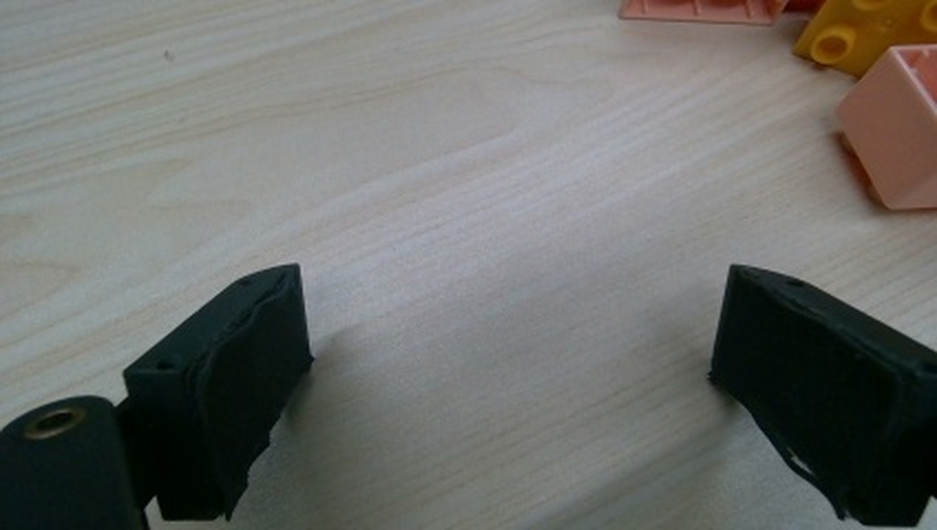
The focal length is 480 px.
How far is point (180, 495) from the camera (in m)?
0.06
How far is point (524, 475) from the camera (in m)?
0.09
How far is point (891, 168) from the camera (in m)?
0.11
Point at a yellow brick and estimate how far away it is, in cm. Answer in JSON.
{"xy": [862, 34], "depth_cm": 12.8}
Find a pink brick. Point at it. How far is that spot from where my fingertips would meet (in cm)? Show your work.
Where the fingertips would meet: pixel (509, 297), depth ≈ 11.4 cm
Pink brick: pixel (898, 138), depth ≈ 10.8 cm
Ahead = object depth − fingertip depth = 10.8 − 11.4 = -0.6 cm
Right of the fingertips ≈ 8.8 cm
Down from the fingertips ≈ -3.6 cm
Distance = √(ahead² + right² + down²) = √((-0.6)² + 8.8² + (-3.6)²) = 9.5 cm
